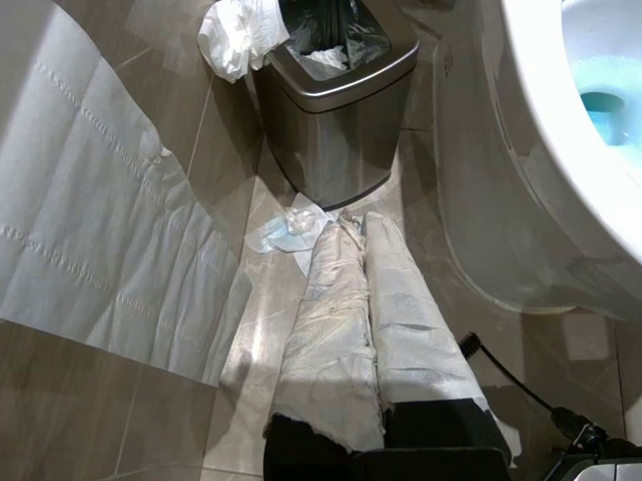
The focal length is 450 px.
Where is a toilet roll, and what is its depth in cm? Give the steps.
Pixel: (43, 225)
Edges: (20, 323), (89, 39)
Apparent span = √((89 - 20)² + (323 - 39)²) = 292 px
True span ≈ 10.5 cm
Depth = focal length · true span / apparent span = 450 · 10.5 / 292 = 16.2 cm
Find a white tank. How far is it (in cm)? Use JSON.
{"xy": [599, 195], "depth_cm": 33.5}
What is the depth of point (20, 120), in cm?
13.8
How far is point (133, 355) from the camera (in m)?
0.228
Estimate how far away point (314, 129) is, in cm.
59.4
